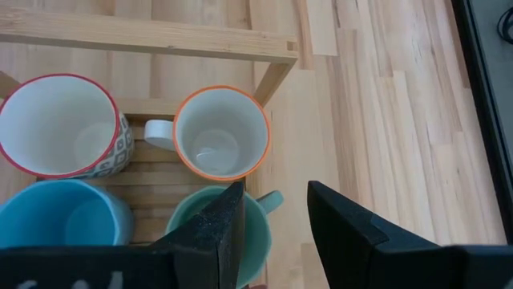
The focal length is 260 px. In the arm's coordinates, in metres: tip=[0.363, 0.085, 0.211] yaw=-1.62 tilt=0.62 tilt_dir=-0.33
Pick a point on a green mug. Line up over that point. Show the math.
Green mug: at (260, 205)
Where the gripper would land: (228, 202)
Error right in the image: about 0.019 m
Error up in the image: about -0.005 m
Image right, in the arm's axes = (cos(yaw), sin(yaw)) = (cos(-1.62), sin(-1.62)) = (-0.049, -0.999)
Image up, in the arm's axes = (-sin(yaw), cos(yaw)) = (0.999, -0.049)
Move = error right * image right + error up * image up = 0.019 * (-0.049, -0.999) + (-0.005) * (0.999, -0.049) = (-0.006, -0.019) m
New position = tip + move = (0.363, 0.085) + (-0.006, -0.019) = (0.357, 0.066) m
Length of the move = sqrt((-0.006)^2 + (-0.019)^2) = 0.01992 m
Lined up to begin with (within 0.02 m)? 0.01992 < 0.02, so yes
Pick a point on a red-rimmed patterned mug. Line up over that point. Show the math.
Red-rimmed patterned mug: at (66, 139)
Where the gripper would land: (228, 202)
Error right in the image: about -0.175 m
Error up in the image: about 0.061 m
Image right, in the arm's axes = (cos(yaw), sin(yaw)) = (cos(-1.62), sin(-1.62)) = (-0.049, -0.999)
Image up, in the arm's axes = (-sin(yaw), cos(yaw)) = (0.999, -0.049)
Move = error right * image right + error up * image up = -0.175 * (-0.049, -0.999) + 0.061 * (0.999, -0.049) = (0.070, 0.172) m
New position = tip + move = (0.363, 0.085) + (0.070, 0.172) = (0.433, 0.257) m
Length of the move = sqrt(0.070^2 + 0.172^2) = 0.186 m
Lined up to begin with (within 0.02 m)? 0.186 >= 0.02, so no
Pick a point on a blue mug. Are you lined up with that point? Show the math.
Blue mug: at (62, 213)
Where the gripper would land: (228, 202)
Error right in the image: about -0.171 m
Error up in the image: about -0.013 m
Image right, in the arm's axes = (cos(yaw), sin(yaw)) = (cos(-1.62), sin(-1.62)) = (-0.049, -0.999)
Image up, in the arm's axes = (-sin(yaw), cos(yaw)) = (0.999, -0.049)
Move = error right * image right + error up * image up = -0.171 * (-0.049, -0.999) + (-0.013) * (0.999, -0.049) = (-0.005, 0.171) m
New position = tip + move = (0.363, 0.085) + (-0.005, 0.171) = (0.358, 0.256) m
Length of the move = sqrt((-0.005)^2 + 0.171^2) = 0.171 m
Lined up (within 0.02 m)? 0.171 >= 0.02, so no
